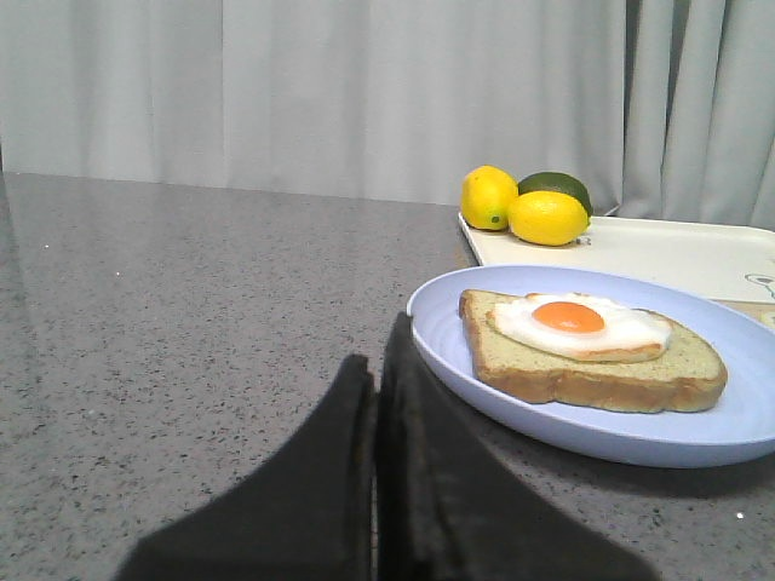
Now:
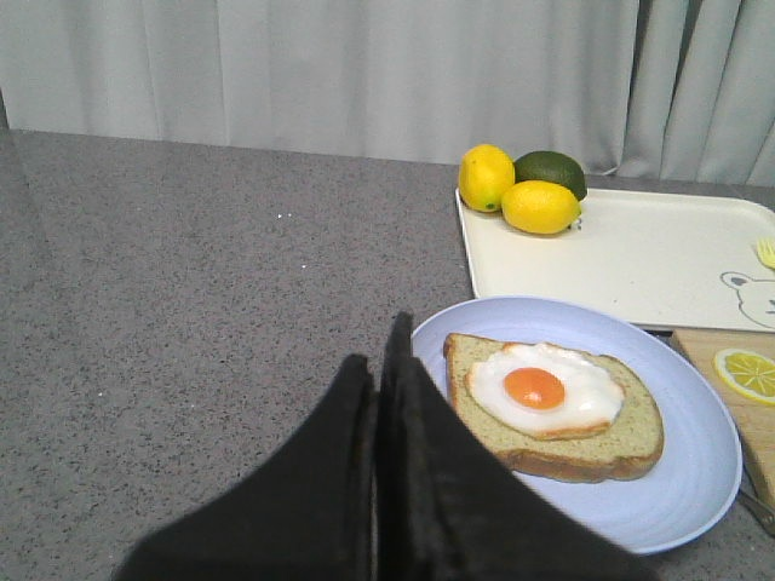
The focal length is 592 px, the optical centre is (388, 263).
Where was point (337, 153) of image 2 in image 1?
[335, 194]
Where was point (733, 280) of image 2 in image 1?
[759, 279]
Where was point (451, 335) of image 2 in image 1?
[467, 291]
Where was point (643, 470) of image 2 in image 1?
[709, 396]
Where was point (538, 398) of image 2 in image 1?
[575, 325]
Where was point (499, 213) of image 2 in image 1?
[505, 229]
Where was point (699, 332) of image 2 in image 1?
[738, 303]
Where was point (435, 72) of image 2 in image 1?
[432, 110]
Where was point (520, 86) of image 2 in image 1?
[515, 124]
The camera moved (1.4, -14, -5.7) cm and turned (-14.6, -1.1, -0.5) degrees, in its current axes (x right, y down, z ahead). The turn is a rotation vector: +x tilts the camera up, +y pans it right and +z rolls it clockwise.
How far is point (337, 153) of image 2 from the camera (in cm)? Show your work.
Same point in image 1: (335, 194)
Lens distortion: small
Without the rotation = (335, 194) rotated by (14.6, 1.1, 0.5) degrees = (345, 33)
Shift in y = 33 - 153 = -120 px
Pixels from centre = 33 - 263 = -230 px
Depth = (focal length * move down - pixels from centre * move ahead) / shift = (592 * (-14) - (-230) * (-5.7)) / (-120) = (-8288 - 1311) / (-120) = -9599 / (-120) = 80.0 cm
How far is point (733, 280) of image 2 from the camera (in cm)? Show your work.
Same point in image 1: (759, 279)
Lens distortion: small
Without the rotation = (759, 279) rotated by (14.6, 1.1, 0.5) degrees = (785, 128)
Shift in y = 128 - 280 = -152 px
Pixels from centre = 128 - 263 = -135 px
Depth = (focal length * move down - pixels from centre * move ahead) / shift = (592 * (-14) - (-135) * (-5.7)) / (-152) = (-8288 - 769.5) / (-152) = -9057.5 / (-152) = 59.6 cm
